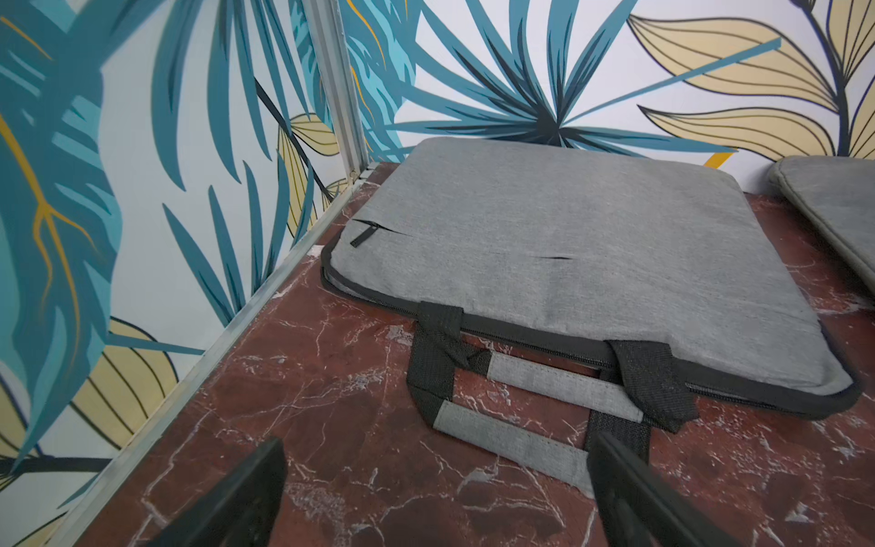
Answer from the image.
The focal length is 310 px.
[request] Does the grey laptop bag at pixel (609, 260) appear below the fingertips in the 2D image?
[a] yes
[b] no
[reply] [b]
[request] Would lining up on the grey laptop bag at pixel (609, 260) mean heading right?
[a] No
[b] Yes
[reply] [b]
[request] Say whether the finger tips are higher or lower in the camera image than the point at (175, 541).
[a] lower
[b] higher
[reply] [b]
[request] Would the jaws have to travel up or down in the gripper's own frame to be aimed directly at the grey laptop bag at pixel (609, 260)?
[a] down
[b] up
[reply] [a]
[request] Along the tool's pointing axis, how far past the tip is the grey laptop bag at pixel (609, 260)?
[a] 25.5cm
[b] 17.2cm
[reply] [b]
